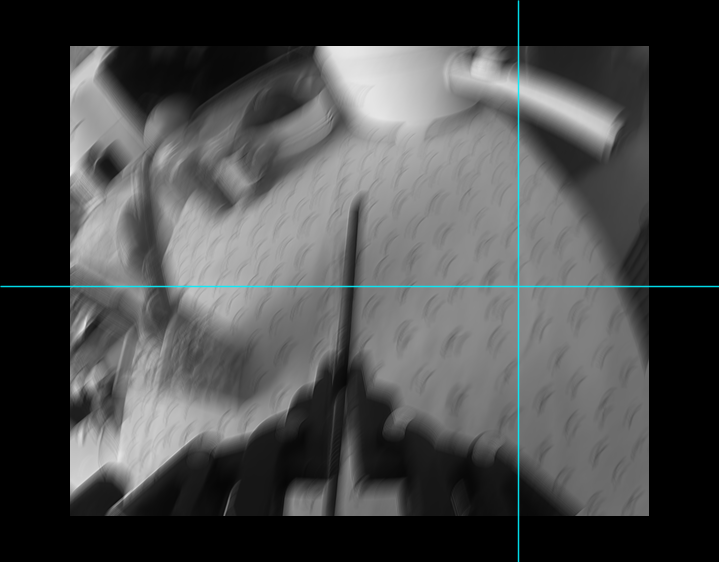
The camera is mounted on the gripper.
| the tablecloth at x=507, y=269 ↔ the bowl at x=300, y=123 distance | 12.8 in |
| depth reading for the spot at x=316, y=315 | 10.6 in |
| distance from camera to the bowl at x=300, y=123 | 14.1 in |
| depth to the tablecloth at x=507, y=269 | 9.1 in |
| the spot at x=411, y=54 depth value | 10.0 in |
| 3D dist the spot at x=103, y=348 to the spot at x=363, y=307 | 47.8 in |
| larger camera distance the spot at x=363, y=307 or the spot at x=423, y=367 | The spot at x=363, y=307 |
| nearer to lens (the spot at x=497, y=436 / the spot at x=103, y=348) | The spot at x=497, y=436 |
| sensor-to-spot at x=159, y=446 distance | 9.2 in |
